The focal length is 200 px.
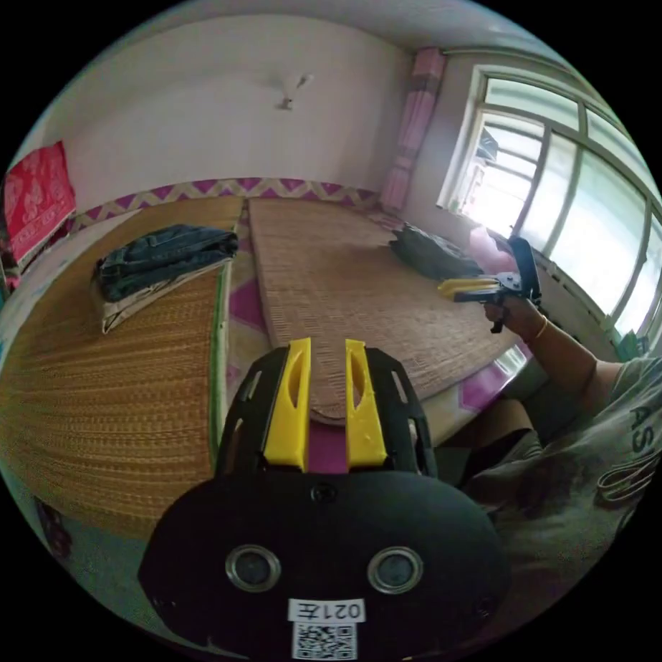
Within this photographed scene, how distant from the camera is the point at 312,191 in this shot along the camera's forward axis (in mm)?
1684

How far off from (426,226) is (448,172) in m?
0.552

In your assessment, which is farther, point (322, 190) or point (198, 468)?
point (322, 190)

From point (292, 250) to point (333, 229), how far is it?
1.353 ft

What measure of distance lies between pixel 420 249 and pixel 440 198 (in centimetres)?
120.0

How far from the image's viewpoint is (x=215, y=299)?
0.386 meters

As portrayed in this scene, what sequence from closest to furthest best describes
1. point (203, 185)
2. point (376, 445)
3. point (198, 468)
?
point (376, 445)
point (198, 468)
point (203, 185)

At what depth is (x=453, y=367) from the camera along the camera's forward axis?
0.390 m

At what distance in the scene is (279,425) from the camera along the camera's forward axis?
0.071 metres

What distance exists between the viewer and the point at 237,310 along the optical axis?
40.4 centimetres

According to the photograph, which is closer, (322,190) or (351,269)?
(351,269)

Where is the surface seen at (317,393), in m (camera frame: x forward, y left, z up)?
(0.285, 0.020, -0.090)

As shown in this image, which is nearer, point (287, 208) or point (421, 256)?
point (421, 256)

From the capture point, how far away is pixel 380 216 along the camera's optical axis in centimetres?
163.5

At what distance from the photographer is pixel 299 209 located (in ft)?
4.084

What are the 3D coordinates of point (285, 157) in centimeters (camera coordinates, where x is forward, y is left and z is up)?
(139.3, 39.8, 153.5)

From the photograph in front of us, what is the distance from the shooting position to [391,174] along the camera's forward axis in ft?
5.151

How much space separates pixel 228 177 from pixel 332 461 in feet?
6.701

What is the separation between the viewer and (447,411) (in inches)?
12.29

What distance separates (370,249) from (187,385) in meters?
0.812

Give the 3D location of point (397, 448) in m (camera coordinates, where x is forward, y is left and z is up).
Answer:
(0.062, -0.023, -0.041)

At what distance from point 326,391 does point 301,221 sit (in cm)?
99.1

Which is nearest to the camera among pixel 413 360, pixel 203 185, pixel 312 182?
pixel 413 360
